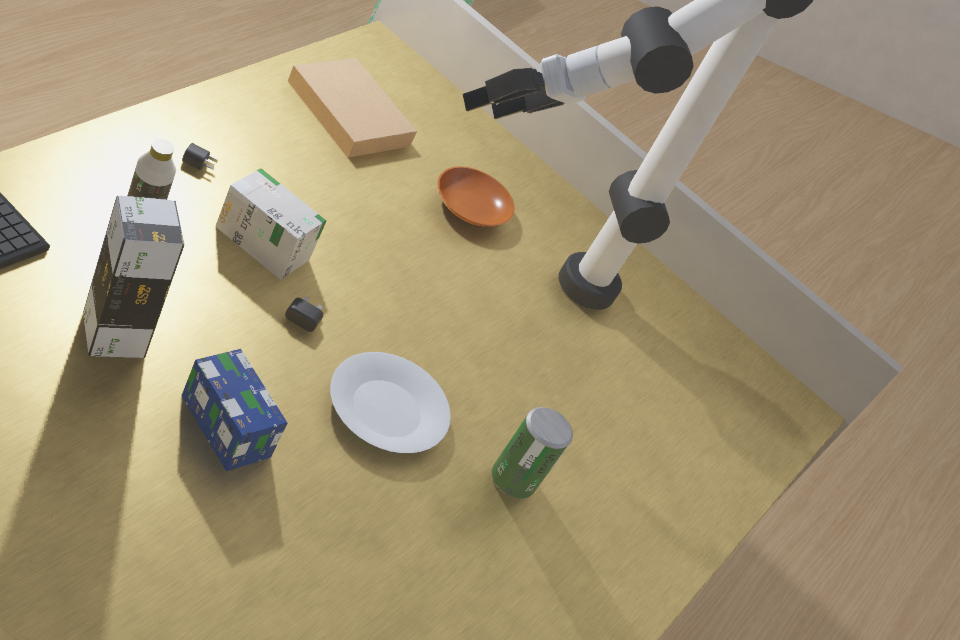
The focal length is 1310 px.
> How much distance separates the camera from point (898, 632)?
Its depth is about 2.95m.
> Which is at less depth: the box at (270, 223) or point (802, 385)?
The box at (270, 223) is the nearer one.
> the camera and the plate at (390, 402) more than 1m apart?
yes
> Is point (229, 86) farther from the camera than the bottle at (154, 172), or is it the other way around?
The farther one is point (229, 86).
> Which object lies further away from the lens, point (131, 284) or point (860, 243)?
point (860, 243)
